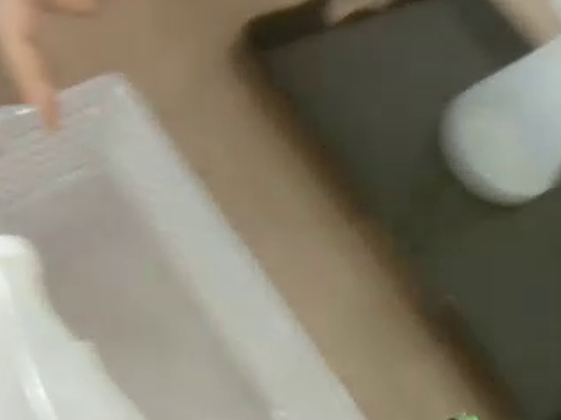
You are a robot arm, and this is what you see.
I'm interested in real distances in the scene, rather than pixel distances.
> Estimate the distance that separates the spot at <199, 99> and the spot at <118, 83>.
about 11.2 centimetres
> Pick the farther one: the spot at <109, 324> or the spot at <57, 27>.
the spot at <57, 27>
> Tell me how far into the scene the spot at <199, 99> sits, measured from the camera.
about 44.9 centimetres
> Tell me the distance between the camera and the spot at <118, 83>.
about 34.1 centimetres
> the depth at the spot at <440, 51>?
about 54.9 centimetres
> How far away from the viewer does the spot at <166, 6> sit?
about 48.0 centimetres
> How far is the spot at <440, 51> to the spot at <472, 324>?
about 25.0 centimetres
